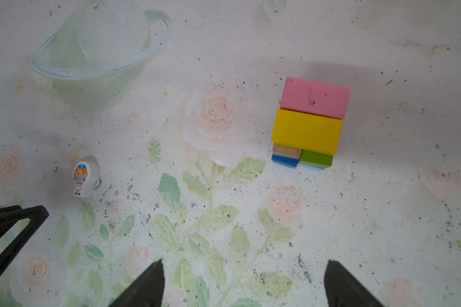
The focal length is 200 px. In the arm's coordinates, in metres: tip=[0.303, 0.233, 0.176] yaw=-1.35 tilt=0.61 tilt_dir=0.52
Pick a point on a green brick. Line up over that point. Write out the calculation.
Green brick: pixel (315, 159)
Going straight down, the gripper lands at: (269, 215)
Offset right in the image ≈ 0.050 m
Offset up in the image ≈ 0.060 m
Image right, in the arm's axes = (cos(yaw), sin(yaw)) = (cos(-1.35), sin(-1.35)) = (0.219, -0.976)
Image up, in the arm's axes = (-sin(yaw), cos(yaw)) = (0.976, 0.219)
Move = offset right · image right + offset up · image up = 0.050 · (0.219, -0.976) + 0.060 · (0.976, 0.219) = (0.070, -0.036) m
Target = tip + move = (0.303, 0.233) + (0.070, -0.036) = (0.373, 0.197) m
Length of the move = √(0.070² + (-0.036)²) = 0.079 m
Already lined up (within 0.02 m)? 0.079 ≥ 0.02, so no
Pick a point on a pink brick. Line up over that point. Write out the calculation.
Pink brick: pixel (315, 97)
Going straight down, the gripper lands at: (269, 215)
Offset right in the image ≈ 0.050 m
Offset up in the image ≈ 0.113 m
Image right, in the arm's axes = (cos(yaw), sin(yaw)) = (cos(-1.35), sin(-1.35)) = (0.219, -0.976)
Image up, in the arm's axes = (-sin(yaw), cos(yaw)) = (0.976, 0.219)
Move = offset right · image right + offset up · image up = 0.050 · (0.219, -0.976) + 0.113 · (0.976, 0.219) = (0.121, -0.024) m
Target = tip + move = (0.303, 0.233) + (0.121, -0.024) = (0.424, 0.209) m
Length of the move = √(0.121² + (-0.024)²) = 0.123 m
Already lined up (within 0.02 m)? 0.123 ≥ 0.02, so no
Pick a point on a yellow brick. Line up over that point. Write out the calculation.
Yellow brick: pixel (306, 130)
Going straight down, the gripper lands at: (269, 215)
Offset right in the image ≈ 0.041 m
Offset up in the image ≈ 0.084 m
Image right, in the arm's axes = (cos(yaw), sin(yaw)) = (cos(-1.35), sin(-1.35)) = (0.219, -0.976)
Image up, in the arm's axes = (-sin(yaw), cos(yaw)) = (0.976, 0.219)
Move = offset right · image right + offset up · image up = 0.041 · (0.219, -0.976) + 0.084 · (0.976, 0.219) = (0.091, -0.022) m
Target = tip + move = (0.303, 0.233) + (0.091, -0.022) = (0.394, 0.211) m
Length of the move = √(0.091² + (-0.022)²) = 0.094 m
Already lined up (within 0.02 m)? 0.094 ≥ 0.02, so no
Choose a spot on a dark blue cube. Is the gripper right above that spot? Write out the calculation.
Dark blue cube: pixel (285, 161)
Going straight down, the gripper lands at: (269, 215)
Offset right in the image ≈ 0.022 m
Offset up in the image ≈ 0.062 m
Image right, in the arm's axes = (cos(yaw), sin(yaw)) = (cos(-1.35), sin(-1.35)) = (0.219, -0.976)
Image up, in the arm's axes = (-sin(yaw), cos(yaw)) = (0.976, 0.219)
Move = offset right · image right + offset up · image up = 0.022 · (0.219, -0.976) + 0.062 · (0.976, 0.219) = (0.065, -0.008) m
Target = tip + move = (0.303, 0.233) + (0.065, -0.008) = (0.368, 0.225) m
Length of the move = √(0.065² + (-0.008)²) = 0.065 m
Lined up (within 0.02 m)? 0.065 ≥ 0.02, so no
